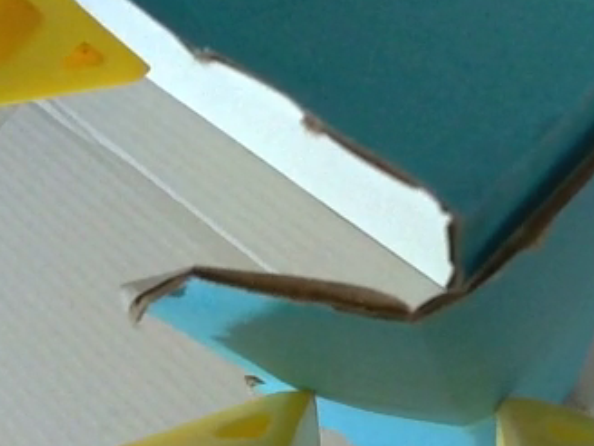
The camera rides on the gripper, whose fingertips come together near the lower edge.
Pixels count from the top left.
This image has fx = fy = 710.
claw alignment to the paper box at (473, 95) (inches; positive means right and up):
(0.2, 2.1)
